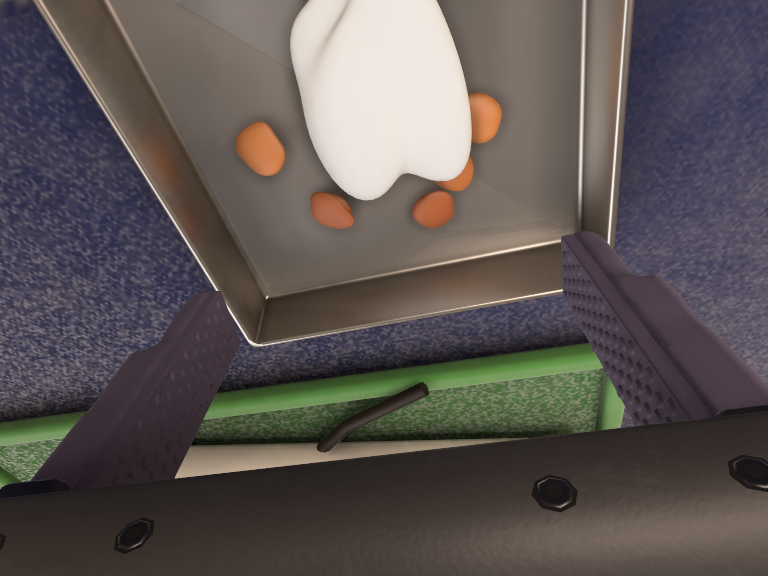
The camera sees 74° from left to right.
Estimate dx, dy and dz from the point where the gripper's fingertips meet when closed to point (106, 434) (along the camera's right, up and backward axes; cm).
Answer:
(-5.7, -2.8, 5.2)

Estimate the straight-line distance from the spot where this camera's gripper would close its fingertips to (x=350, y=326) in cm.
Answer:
18.7

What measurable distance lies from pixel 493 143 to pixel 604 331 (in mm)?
208

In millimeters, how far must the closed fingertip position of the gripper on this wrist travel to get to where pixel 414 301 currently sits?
187

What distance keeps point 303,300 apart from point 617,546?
328 millimetres

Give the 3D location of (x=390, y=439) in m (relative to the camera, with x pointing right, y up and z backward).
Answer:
(0.006, -0.146, -0.487)

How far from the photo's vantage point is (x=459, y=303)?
1.075 feet

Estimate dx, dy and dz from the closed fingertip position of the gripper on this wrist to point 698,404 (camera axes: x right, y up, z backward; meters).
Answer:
(0.048, -0.017, 0.073)

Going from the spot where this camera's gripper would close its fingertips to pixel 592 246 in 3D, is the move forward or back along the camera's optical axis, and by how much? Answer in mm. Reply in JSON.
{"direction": "back", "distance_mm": 22}

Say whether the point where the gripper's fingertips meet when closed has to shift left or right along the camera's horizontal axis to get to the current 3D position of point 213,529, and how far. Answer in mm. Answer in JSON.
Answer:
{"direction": "left", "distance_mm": 22}

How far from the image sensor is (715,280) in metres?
0.379

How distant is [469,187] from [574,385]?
21.6 centimetres

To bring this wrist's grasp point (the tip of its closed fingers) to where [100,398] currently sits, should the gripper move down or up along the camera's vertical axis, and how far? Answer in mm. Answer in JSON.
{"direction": "down", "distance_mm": 24}

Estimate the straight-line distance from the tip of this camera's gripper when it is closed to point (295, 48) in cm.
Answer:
15.8

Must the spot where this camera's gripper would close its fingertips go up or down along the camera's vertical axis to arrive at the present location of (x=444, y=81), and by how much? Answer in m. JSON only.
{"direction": "up", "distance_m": 0.103}

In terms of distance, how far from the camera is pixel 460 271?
35.0 centimetres

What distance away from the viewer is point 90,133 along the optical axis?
0.969 ft

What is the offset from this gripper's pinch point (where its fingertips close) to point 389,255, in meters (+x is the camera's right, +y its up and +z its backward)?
(0.002, 0.024, -0.201)

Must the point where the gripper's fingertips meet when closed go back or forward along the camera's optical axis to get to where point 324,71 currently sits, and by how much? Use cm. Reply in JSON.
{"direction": "forward", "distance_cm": 9.2}

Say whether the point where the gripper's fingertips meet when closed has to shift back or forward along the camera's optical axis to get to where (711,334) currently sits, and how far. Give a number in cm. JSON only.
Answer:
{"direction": "back", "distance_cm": 6.0}
